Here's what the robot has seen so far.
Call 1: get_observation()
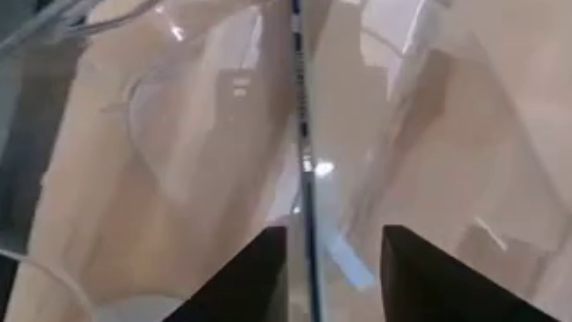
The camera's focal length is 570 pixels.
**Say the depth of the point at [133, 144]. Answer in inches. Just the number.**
10

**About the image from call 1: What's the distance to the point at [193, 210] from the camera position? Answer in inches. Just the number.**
10

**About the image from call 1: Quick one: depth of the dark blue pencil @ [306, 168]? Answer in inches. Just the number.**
10

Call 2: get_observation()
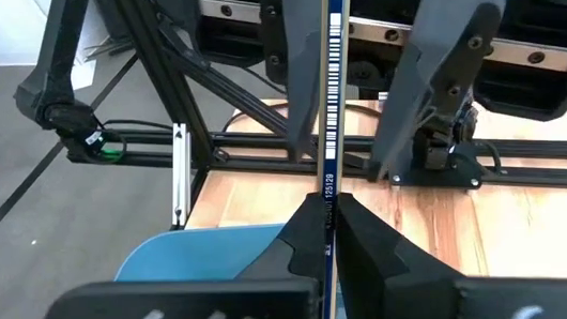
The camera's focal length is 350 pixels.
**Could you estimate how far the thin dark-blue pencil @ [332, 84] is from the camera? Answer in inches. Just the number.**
4

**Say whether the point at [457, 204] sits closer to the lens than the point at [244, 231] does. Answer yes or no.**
no

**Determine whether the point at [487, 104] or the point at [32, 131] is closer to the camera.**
point at [487, 104]

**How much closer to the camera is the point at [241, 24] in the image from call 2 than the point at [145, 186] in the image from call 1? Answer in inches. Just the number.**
3

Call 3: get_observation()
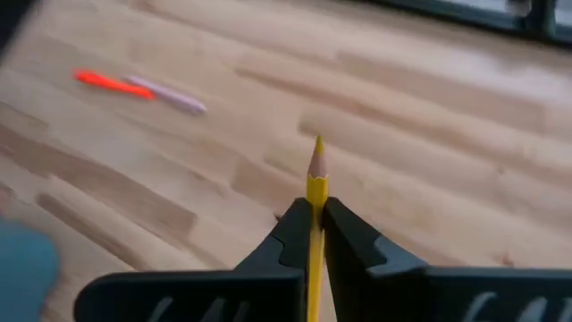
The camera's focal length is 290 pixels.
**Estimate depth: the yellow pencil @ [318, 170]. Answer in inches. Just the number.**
4

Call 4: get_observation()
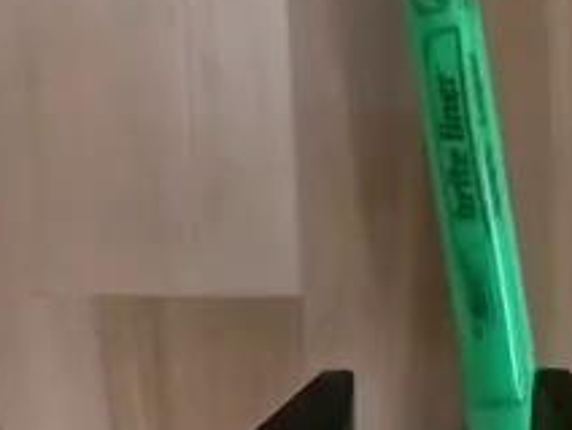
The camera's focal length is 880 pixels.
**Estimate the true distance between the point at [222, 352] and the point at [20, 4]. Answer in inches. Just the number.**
2

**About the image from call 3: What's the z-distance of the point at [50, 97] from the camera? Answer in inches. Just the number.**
17

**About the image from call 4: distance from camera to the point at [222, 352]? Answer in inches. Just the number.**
5

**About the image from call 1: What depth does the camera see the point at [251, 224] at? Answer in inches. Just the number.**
10

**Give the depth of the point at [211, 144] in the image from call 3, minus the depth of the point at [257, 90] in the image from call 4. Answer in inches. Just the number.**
9

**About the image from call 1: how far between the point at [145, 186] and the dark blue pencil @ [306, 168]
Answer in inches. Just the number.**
3

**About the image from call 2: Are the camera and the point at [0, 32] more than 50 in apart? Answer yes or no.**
yes

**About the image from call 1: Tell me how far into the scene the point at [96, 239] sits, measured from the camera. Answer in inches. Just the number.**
10

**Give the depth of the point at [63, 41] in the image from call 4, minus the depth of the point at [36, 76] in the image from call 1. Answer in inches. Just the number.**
-5

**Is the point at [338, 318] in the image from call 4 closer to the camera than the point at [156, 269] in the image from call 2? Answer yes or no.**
yes

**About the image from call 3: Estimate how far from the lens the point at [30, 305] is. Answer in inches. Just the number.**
13

